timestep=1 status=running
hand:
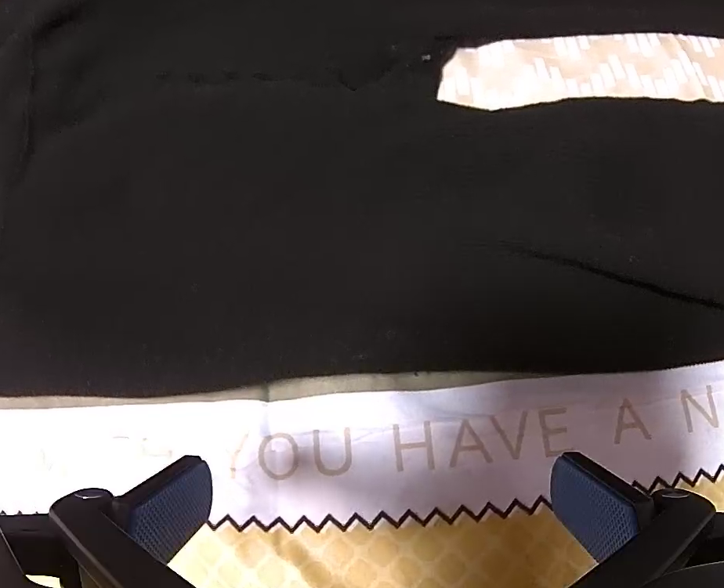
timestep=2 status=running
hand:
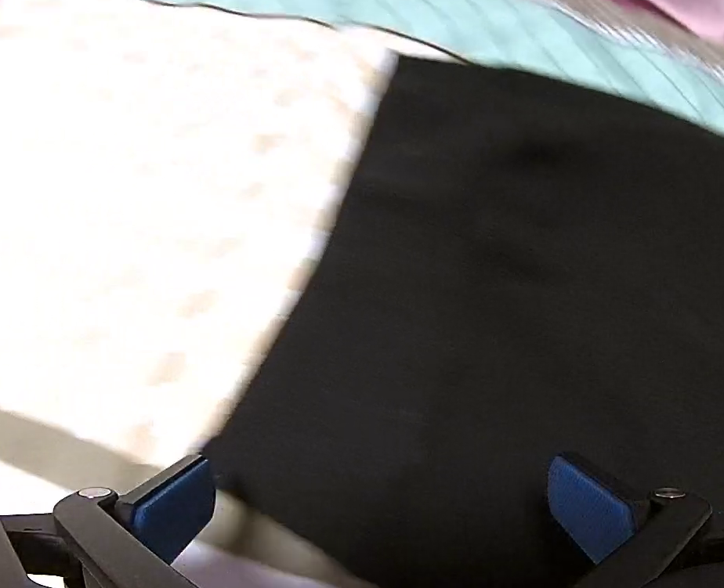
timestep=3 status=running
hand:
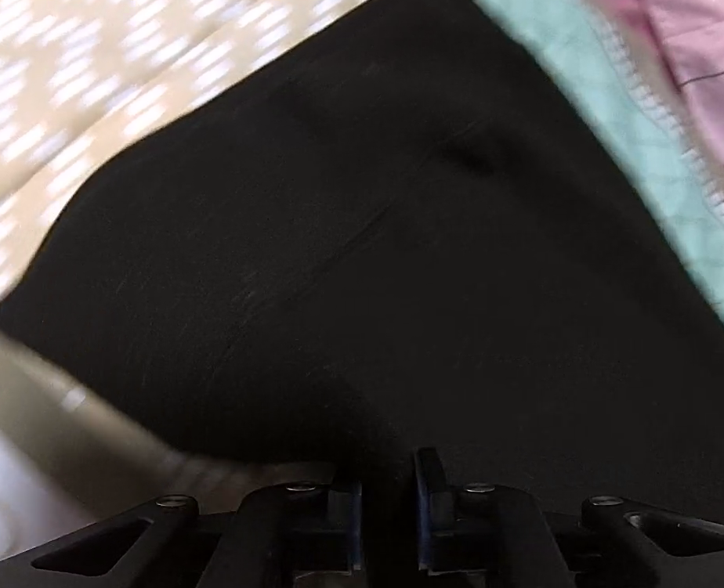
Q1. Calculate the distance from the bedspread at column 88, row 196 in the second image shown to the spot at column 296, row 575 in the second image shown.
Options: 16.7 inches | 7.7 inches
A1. 7.7 inches

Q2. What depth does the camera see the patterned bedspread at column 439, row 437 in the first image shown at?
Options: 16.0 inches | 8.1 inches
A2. 8.1 inches

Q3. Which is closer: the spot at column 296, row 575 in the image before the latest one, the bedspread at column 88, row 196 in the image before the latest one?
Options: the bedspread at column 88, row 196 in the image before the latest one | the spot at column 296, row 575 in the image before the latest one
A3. the spot at column 296, row 575 in the image before the latest one

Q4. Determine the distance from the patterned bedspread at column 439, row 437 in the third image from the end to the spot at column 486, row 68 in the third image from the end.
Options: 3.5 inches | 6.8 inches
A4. 6.8 inches

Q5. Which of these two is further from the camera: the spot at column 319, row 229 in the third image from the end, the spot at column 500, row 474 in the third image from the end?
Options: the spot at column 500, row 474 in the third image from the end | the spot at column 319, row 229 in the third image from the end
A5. the spot at column 319, row 229 in the third image from the end

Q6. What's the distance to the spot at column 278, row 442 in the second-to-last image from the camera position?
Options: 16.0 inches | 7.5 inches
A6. 7.5 inches

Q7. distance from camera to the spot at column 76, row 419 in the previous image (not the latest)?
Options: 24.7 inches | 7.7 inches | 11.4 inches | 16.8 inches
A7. 7.7 inches

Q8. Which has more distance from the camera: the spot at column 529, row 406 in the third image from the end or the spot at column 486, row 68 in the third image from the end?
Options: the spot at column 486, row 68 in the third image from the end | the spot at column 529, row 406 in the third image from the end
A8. the spot at column 486, row 68 in the third image from the end

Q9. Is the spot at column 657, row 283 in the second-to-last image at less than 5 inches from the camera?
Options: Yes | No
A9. No

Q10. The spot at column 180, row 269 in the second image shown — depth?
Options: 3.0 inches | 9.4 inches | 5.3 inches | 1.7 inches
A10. 9.4 inches

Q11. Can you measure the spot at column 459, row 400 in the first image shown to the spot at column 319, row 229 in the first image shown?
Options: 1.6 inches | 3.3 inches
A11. 3.3 inches

